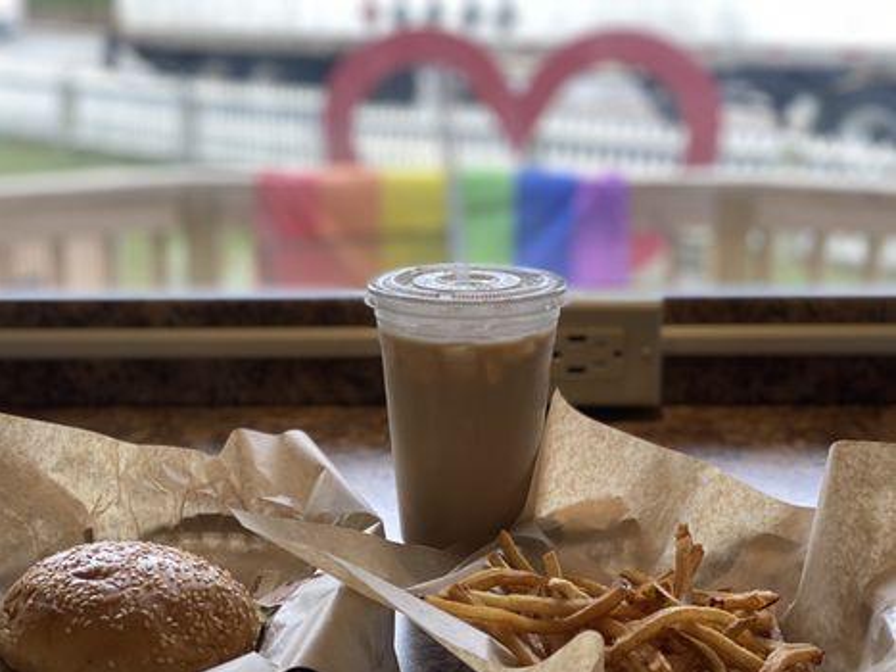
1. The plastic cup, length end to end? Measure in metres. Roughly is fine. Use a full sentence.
Judging from the image, the plastic cup is about 0.14 meters long.
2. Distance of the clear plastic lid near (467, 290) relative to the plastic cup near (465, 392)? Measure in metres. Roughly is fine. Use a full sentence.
The real-world distance between the plastic cup near (465, 392) and the clear plastic lid near (467, 290) is approximately 0.05 meters.
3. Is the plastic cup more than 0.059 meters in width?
Yes
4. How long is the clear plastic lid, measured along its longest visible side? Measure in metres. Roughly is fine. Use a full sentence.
The maximum extent of the clear plastic lid is roughly 0.10 meters.
